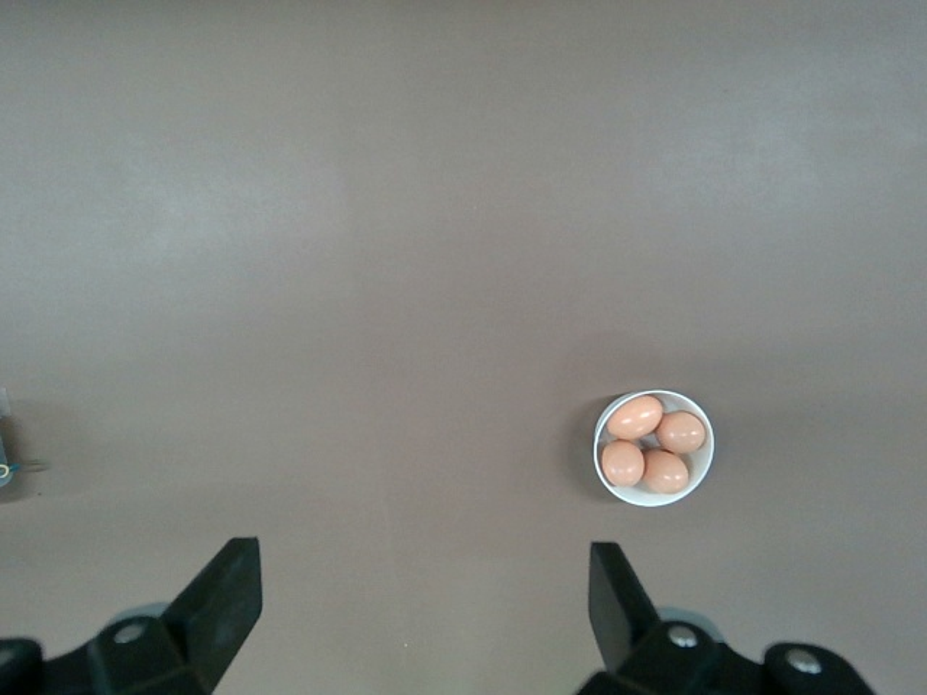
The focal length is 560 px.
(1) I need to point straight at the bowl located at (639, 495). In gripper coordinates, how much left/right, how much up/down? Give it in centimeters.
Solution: right: 18.6 centimetres, down: 13.0 centimetres
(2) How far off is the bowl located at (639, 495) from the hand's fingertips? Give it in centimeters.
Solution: approx. 44.1 centimetres
